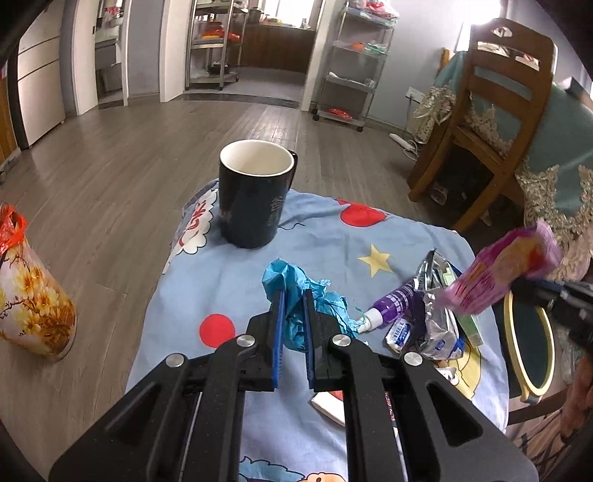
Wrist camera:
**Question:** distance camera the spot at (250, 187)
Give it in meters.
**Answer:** The spot at (250, 187) sits about 0.21 m away.

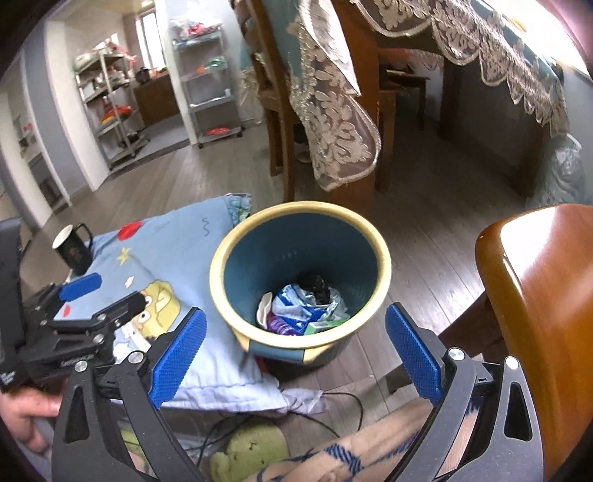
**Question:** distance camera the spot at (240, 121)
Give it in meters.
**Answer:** The spot at (240, 121) sits about 1.52 m away.

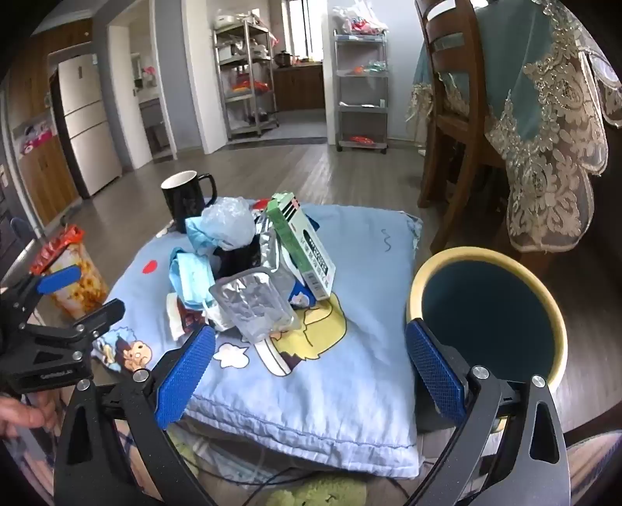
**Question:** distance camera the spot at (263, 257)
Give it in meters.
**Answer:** The spot at (263, 257) sits about 0.27 m away.

